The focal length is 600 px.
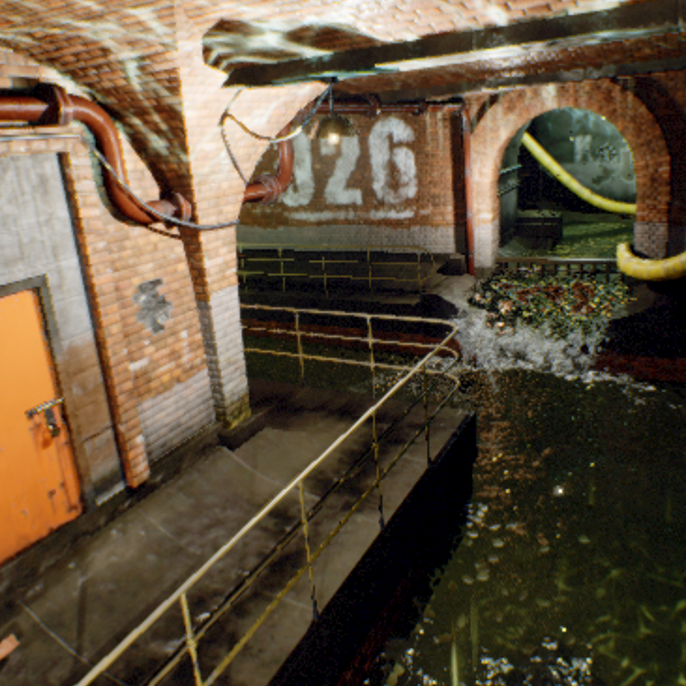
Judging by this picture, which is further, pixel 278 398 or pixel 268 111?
pixel 278 398

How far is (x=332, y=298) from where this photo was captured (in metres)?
14.6

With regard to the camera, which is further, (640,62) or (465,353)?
(465,353)

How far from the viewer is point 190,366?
22.0ft

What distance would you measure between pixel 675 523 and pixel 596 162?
14.0 meters

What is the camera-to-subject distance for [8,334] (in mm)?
4829

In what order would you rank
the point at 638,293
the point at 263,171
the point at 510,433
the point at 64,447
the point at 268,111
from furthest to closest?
the point at 263,171 → the point at 510,433 → the point at 638,293 → the point at 268,111 → the point at 64,447

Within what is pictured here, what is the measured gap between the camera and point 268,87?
17.3ft

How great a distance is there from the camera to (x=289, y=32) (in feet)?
13.5

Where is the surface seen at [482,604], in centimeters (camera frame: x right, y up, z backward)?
(269, -494, -1192)

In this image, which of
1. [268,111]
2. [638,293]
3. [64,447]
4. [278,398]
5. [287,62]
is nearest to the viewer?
[287,62]

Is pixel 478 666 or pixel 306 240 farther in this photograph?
pixel 306 240

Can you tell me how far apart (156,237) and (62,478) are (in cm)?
242

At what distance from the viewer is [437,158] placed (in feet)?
47.2

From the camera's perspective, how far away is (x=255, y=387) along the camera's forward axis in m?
9.86

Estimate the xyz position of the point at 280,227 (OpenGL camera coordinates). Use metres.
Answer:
(-1.84, 3.45, -17.40)

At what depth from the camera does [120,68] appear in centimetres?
466

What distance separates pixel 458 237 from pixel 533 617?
8.43 m

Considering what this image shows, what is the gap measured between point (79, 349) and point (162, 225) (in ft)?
5.06

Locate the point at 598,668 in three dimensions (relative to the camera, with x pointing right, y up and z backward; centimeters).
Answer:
(423, -530, -1030)

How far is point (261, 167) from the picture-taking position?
55.8 feet

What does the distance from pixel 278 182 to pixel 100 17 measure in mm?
3550

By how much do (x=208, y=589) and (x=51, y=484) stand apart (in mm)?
1630
